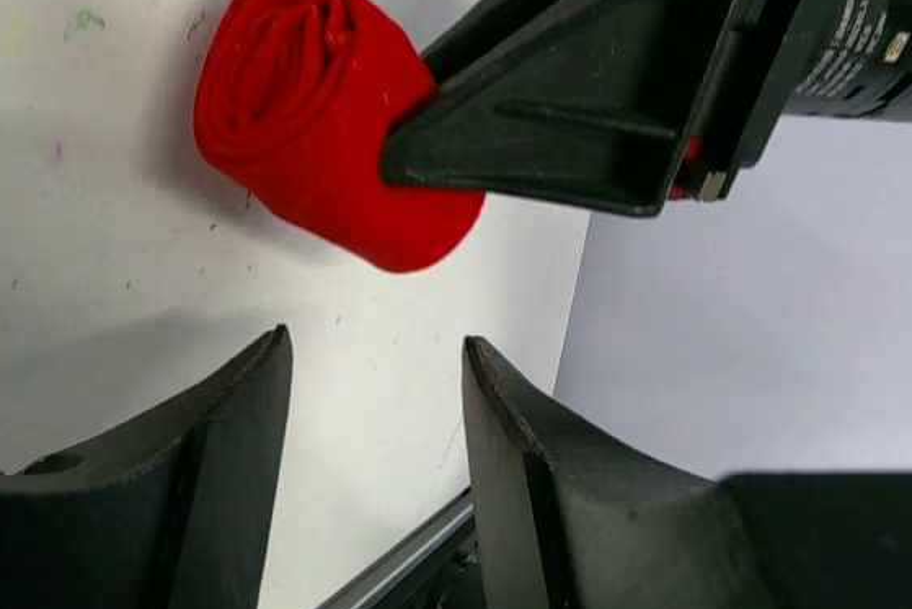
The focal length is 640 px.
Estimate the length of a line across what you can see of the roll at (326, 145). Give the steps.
Physical size ≈ 5.2 cm
Edges: (275, 212), (408, 39)
Apparent size = √((408 − 275)² + (212 − 39)²) = 218 px
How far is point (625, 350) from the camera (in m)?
0.63
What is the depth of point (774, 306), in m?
0.57
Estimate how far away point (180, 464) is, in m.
0.08
